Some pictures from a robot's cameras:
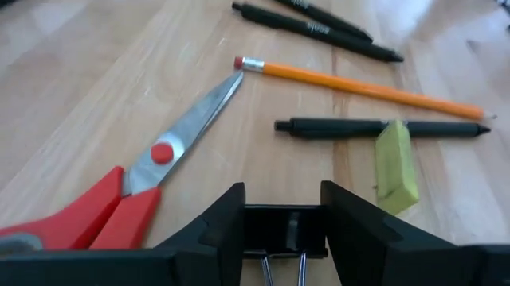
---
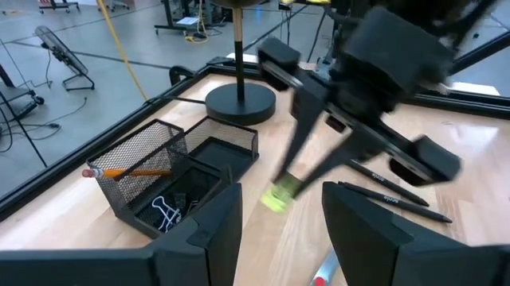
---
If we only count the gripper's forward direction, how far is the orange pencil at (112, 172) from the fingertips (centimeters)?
13.9

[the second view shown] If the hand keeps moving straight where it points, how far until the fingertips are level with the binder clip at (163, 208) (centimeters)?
18.0

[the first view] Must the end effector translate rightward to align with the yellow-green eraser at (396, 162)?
Yep

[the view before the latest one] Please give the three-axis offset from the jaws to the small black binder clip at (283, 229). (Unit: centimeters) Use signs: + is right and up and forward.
(0.0, -0.7, -1.7)

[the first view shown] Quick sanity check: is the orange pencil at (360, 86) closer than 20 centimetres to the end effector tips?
Yep

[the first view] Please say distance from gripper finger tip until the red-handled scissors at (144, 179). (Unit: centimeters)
6.0

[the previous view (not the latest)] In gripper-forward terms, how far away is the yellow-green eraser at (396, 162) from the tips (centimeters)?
2.0

